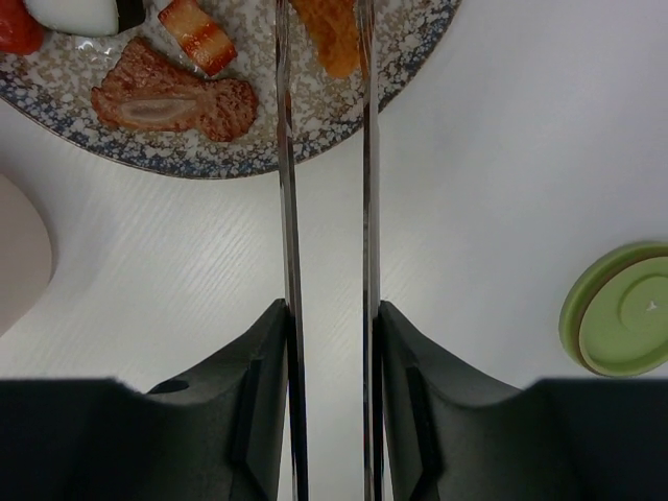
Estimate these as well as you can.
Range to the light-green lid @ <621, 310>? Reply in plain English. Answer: Roughly 30.7 cm from the viewpoint.
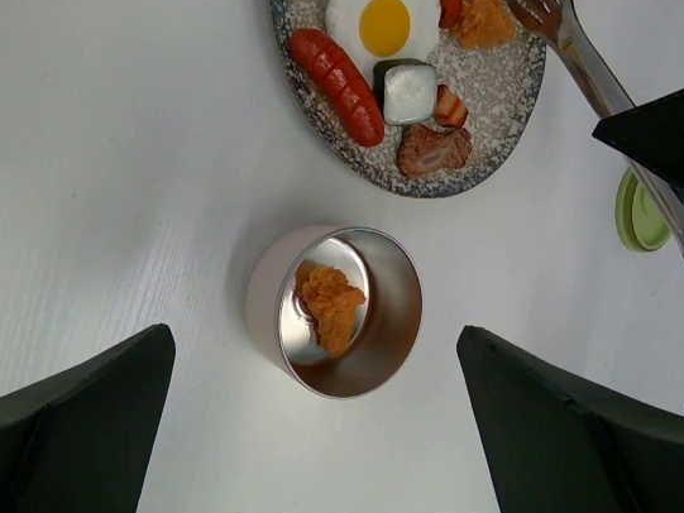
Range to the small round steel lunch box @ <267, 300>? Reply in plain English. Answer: Roughly 31.7 cm from the viewpoint.
